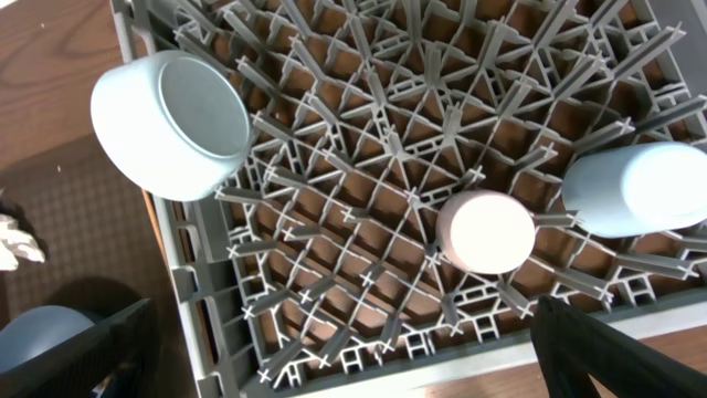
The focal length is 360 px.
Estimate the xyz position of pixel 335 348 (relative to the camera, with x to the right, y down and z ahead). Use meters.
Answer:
(-0.013, 0.131, 0.308)

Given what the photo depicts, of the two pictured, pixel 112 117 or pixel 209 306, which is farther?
pixel 209 306

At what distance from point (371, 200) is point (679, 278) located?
24.3 cm

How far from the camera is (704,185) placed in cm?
22.8

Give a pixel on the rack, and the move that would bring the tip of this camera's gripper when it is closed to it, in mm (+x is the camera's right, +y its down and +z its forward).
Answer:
(365, 145), offset (16, -89, 280)

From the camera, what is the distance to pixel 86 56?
1.546 feet

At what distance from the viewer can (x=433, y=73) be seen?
0.322m

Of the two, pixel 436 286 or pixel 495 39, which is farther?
pixel 436 286

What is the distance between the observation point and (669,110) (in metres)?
0.273

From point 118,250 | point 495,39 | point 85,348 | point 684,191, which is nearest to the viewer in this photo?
point 85,348

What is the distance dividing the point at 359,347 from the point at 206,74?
28.5cm

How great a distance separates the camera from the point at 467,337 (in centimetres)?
34.5

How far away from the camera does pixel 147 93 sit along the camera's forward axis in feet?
0.767

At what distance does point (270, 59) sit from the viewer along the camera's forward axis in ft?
1.322

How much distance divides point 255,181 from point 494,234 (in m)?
0.251

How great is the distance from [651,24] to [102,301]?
0.650m

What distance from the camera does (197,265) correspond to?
33.4 centimetres

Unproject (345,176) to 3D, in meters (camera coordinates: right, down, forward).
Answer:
(-0.005, -0.021, 0.374)
